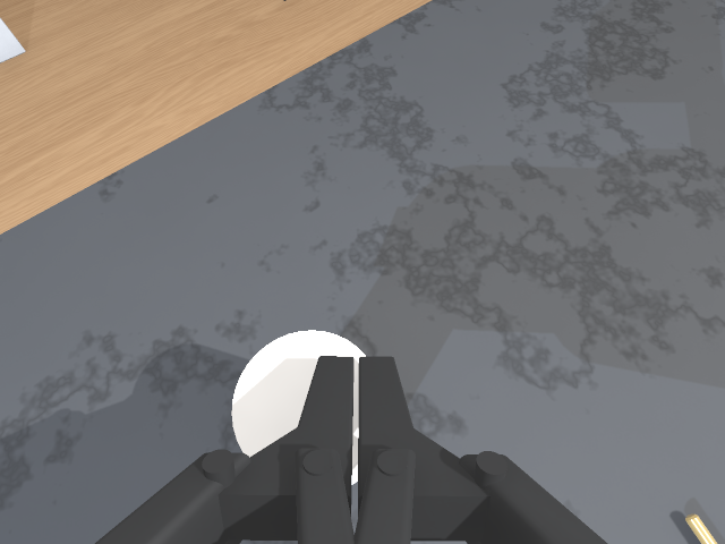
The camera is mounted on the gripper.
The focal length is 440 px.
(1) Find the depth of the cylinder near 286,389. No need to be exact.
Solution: The depth is 0.10 m.
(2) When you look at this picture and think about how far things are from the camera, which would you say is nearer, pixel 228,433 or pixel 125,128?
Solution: The closer one is pixel 228,433.
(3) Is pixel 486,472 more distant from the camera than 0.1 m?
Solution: No
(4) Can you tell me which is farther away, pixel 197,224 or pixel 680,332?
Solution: Pixel 197,224.
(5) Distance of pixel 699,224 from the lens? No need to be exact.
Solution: It's roughly 0.20 m from the lens.
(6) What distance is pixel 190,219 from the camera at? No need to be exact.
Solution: Its depth is about 0.20 m.
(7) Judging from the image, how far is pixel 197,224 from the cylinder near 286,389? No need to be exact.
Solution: Close to 0.13 m.
